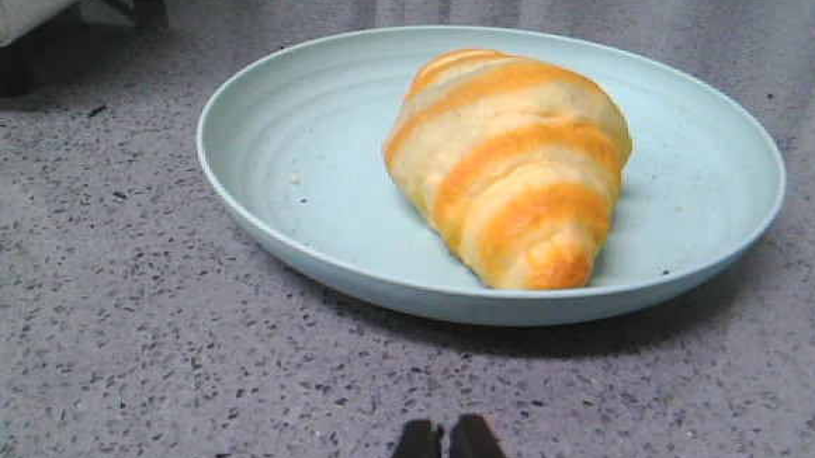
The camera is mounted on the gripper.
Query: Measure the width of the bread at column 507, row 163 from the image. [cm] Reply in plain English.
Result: In reality, the bread at column 507, row 163 is 7.7 centimetres wide.
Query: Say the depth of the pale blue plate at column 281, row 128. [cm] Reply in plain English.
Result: The pale blue plate at column 281, row 128 has a depth from the camera of 27.2 centimetres.
